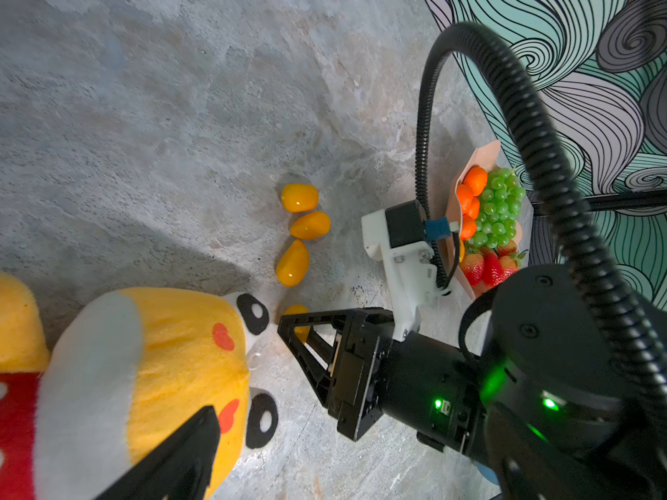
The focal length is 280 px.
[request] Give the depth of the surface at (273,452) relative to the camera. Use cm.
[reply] 24.8
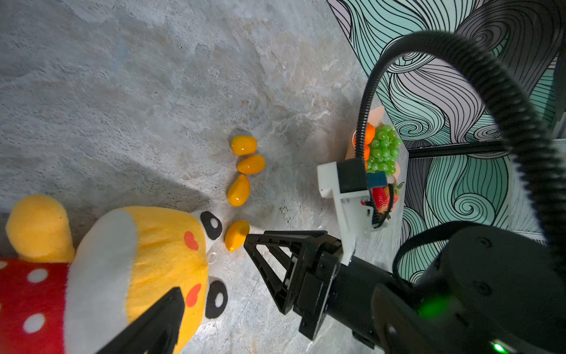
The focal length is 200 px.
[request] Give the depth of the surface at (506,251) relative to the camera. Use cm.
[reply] 10.8
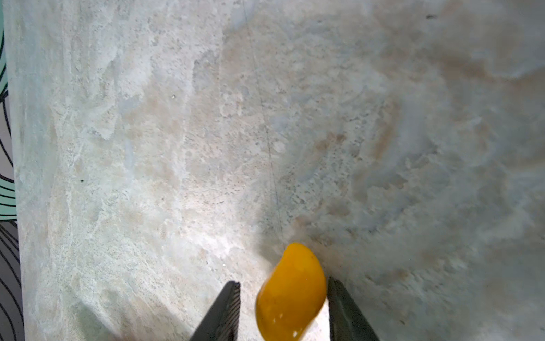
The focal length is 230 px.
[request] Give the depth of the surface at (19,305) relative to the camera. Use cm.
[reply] 36.2
